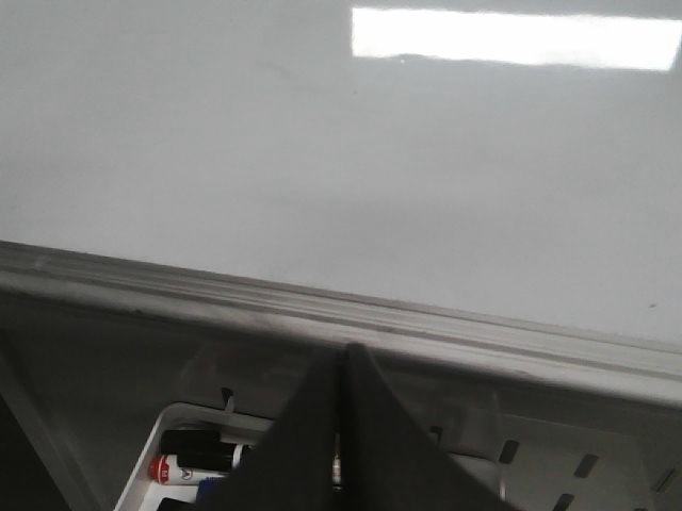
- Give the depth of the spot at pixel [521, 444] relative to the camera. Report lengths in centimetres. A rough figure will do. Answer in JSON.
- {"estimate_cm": 29}
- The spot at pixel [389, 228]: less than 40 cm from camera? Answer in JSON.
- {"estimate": true}
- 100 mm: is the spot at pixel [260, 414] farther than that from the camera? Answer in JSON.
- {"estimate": true}
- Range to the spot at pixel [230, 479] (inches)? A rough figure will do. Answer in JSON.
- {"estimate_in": 3}
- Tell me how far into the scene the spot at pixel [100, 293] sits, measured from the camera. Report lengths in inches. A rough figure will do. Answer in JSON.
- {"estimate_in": 8}
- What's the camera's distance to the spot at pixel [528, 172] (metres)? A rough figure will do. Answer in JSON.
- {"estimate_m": 0.20}
